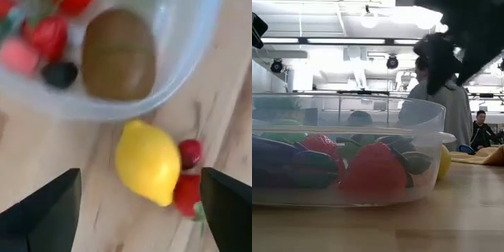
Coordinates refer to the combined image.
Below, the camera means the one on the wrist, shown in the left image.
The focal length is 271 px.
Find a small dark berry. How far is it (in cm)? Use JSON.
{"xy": [60, 74], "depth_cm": 18.8}
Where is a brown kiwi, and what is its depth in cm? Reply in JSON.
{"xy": [118, 56], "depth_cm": 16.4}
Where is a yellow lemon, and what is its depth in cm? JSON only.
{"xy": [147, 163], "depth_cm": 16.9}
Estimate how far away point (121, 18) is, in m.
0.169
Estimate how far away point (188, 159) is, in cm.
19.6
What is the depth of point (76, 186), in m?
0.096
